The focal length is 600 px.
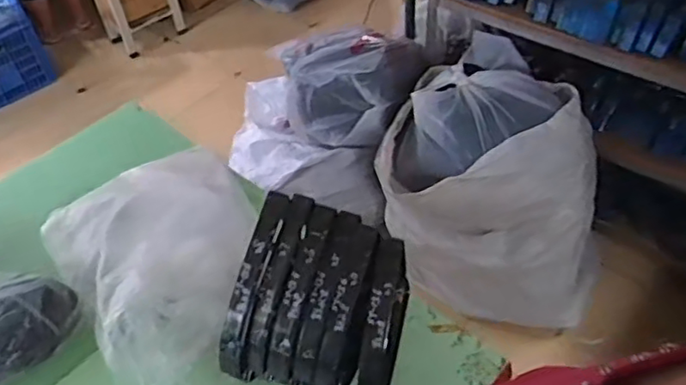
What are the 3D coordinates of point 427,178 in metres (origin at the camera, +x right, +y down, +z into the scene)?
(0.236, -0.039, 1.674)

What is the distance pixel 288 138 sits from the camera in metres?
2.089

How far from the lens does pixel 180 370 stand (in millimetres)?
946

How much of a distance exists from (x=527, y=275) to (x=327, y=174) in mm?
694

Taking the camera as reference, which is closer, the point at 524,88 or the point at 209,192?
the point at 209,192

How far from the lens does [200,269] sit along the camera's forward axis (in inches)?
38.64

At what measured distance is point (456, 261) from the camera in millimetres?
1794

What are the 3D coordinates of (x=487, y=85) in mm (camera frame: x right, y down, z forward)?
(403, -298, 1672)

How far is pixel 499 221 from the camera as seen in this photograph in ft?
5.252

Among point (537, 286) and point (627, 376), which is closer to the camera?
point (627, 376)

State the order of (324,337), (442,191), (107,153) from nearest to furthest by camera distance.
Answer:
1. (324,337)
2. (107,153)
3. (442,191)

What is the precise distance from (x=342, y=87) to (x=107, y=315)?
1.052 metres

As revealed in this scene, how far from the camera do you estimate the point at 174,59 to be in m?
2.810

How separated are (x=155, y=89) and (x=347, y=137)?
123.3cm

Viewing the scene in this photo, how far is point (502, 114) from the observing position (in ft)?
5.187

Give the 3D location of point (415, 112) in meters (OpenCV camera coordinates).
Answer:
(0.200, -0.221, 1.652)

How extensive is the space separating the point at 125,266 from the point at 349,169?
40.72 inches

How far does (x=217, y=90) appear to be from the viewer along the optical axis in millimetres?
2730

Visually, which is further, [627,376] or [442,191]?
[442,191]

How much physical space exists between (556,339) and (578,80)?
0.760m

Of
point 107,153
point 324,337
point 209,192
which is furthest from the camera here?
point 107,153

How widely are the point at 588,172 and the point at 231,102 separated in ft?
5.271

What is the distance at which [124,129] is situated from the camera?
1.429m
